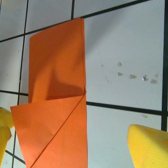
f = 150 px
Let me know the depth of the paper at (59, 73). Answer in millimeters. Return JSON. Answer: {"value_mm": 192}
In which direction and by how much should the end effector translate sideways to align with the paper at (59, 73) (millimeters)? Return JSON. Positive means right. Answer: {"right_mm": -7}
